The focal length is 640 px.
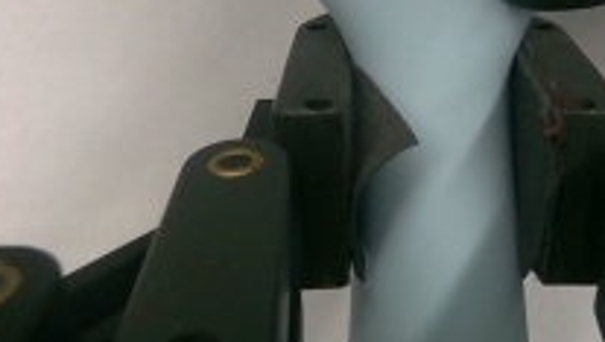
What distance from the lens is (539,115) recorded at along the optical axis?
0.078 metres

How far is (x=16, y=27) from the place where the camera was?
0.588 feet

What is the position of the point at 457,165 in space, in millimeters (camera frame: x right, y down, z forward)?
(22, -1, 89)

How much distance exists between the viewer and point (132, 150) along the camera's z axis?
0.168 m

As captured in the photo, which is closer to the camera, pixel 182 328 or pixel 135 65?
pixel 182 328

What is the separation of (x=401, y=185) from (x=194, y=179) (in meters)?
0.030

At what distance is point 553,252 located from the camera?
0.080 meters

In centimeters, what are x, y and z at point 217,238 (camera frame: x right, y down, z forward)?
(-0.8, 0.7, 6.6)

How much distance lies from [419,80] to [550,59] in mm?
19

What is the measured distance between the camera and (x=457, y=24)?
0.269 ft

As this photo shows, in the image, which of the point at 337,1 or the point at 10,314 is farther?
the point at 337,1

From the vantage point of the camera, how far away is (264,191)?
7.3 cm

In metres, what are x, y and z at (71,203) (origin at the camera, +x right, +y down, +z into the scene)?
(-0.055, 0.007, 0.166)

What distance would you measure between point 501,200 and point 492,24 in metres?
0.025

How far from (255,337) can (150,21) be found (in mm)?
139

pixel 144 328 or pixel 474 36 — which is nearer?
pixel 144 328

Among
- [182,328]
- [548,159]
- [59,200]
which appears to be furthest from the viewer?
[59,200]

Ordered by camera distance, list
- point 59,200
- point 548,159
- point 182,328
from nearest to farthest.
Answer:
point 182,328, point 548,159, point 59,200

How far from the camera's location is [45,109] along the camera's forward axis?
0.173 meters

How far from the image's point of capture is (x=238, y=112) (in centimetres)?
16.8

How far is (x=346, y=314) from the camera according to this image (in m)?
0.154
